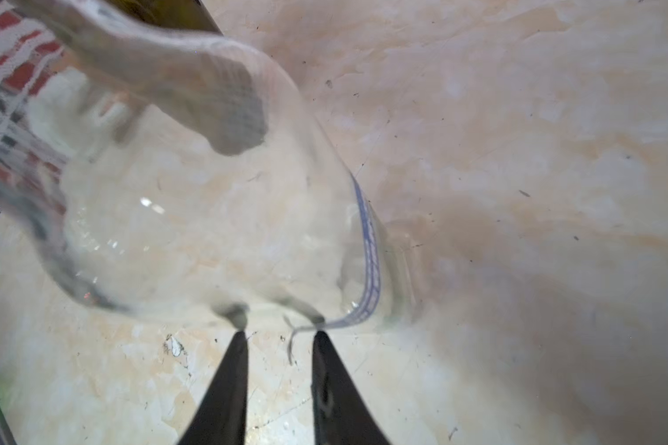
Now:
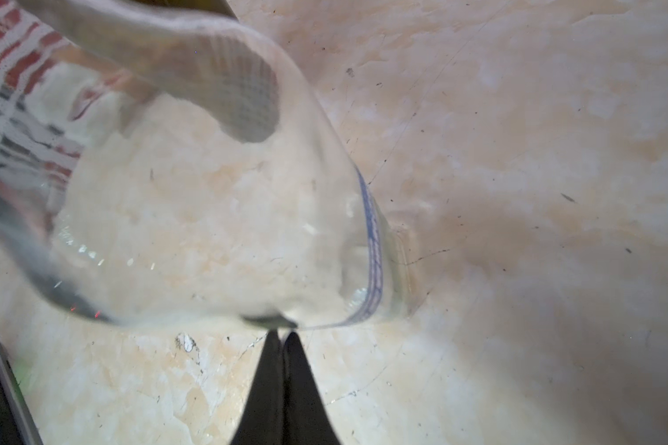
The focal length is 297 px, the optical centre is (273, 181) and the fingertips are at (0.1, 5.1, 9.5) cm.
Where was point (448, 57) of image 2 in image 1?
[417, 69]
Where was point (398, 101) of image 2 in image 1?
[373, 109]
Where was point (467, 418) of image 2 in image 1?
[442, 400]
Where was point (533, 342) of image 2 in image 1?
[498, 326]
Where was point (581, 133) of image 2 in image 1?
[533, 136]
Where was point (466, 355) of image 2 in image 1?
[440, 341]
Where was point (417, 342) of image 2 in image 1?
[395, 332]
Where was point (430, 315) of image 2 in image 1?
[407, 306]
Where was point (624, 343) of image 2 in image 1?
[575, 321]
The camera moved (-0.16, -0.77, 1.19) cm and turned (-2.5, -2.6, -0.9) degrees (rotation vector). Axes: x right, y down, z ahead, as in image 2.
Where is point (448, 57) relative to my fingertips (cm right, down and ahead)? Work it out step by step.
Match in image 1: (417, 69)
Lens distortion: small
Without the rotation = (417, 69) rotated by (2.5, 2.6, 0.9) degrees = (439, 54)
Parallax in x = 439 − 448 = -9 px, too small to triangulate
Depth by eye ≈ 24.6 cm
Right of the camera ≈ 14.5 cm
Down from the camera ≈ -9.6 cm
Offset = (right, down, depth) − fingertips = (14.5, -9.6, 24.6) − (0.1, 5.1, 9.5) = (14.4, -14.7, 15.1) cm
Between the fingers? no
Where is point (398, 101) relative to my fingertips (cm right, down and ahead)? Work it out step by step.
Match in image 1: (373, 109)
Lens distortion: small
Without the rotation = (373, 109) rotated by (2.5, 2.6, 0.9) degrees = (391, 96)
Parallax in x = 391 − 398 = -7 px, too small to triangulate
Depth by eye ≈ 25.2 cm
Right of the camera ≈ 10.6 cm
Down from the camera ≈ -6.4 cm
Offset = (right, down, depth) − fingertips = (10.6, -6.4, 25.2) − (0.1, 5.1, 9.5) = (10.5, -11.5, 15.7) cm
Between the fingers? no
